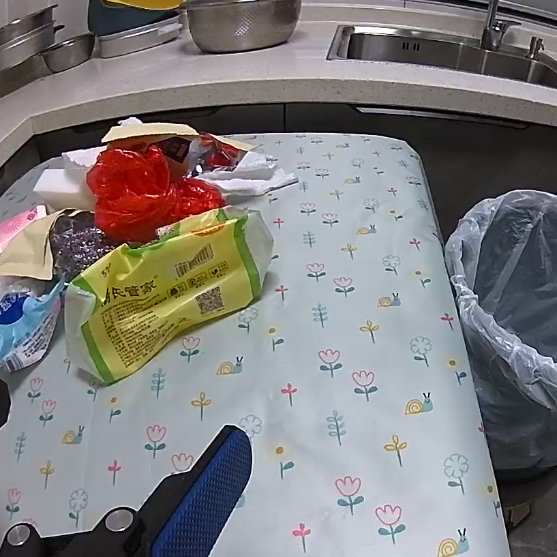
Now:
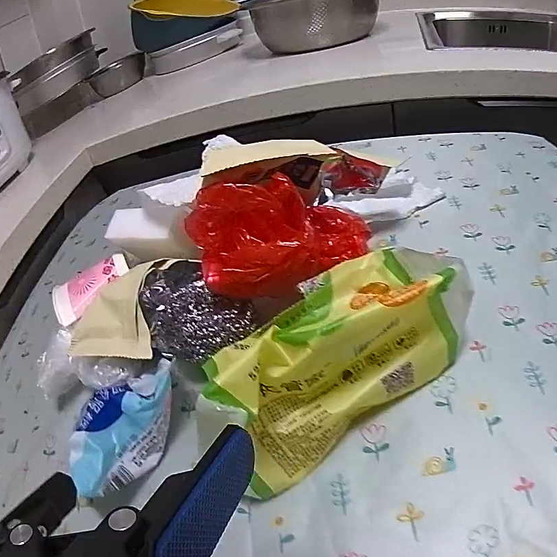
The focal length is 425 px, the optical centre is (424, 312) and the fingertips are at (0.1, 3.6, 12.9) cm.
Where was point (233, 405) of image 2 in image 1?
[88, 291]
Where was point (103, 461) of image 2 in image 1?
[3, 347]
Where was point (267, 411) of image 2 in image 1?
[115, 311]
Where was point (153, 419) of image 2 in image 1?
[43, 319]
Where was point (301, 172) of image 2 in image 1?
[176, 149]
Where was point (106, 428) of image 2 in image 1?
[10, 324]
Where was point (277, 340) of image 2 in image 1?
[125, 254]
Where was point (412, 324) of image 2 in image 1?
[224, 258]
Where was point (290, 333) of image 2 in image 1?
[134, 250]
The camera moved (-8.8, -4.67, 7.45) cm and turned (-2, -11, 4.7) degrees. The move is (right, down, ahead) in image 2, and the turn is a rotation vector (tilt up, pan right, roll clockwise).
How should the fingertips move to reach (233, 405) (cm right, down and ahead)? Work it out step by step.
In image 1: (88, 291)
Lens distortion: large, but it has little effect on this depth
Corrected for the turn = (88, 291) rotated by (2, 11, -4.7) degrees = (203, 301)
Shift in y = 301 - 405 = -104 px
Pixels from centre = 301 - 312 = -11 px
Depth = (focal length · move down - pixels from centre · move ahead) / shift = (425 · (-4.67) - (-11) · 7.45) / (-104) = (-1984.75 - (-81.95)) / (-104) = -1902.8 / (-104) = 18.3 cm
Right of the camera ≈ -9.1 cm
Down from the camera ≈ 4.4 cm
From the fingertips = (right, down, depth) - fingertips = (-9.1, 4.4, 18.3) - (0.1, 3.6, 12.9) = (-9.2, 0.8, 5.4) cm
Would closing now pinch that exact spot? no
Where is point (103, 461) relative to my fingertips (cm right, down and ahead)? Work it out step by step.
In image 1: (3, 347)
Lens distortion: too large to triangulate
Estimated depth ≈ 18.8 cm
Right of the camera ≈ -19.2 cm
Down from the camera ≈ 9.0 cm
From the fingertips = (right, down, depth) - fingertips = (-19.2, 9.0, 18.8) - (0.1, 3.6, 12.9) = (-19.3, 5.4, 5.9) cm
Would closing now pinch that exact spot? no
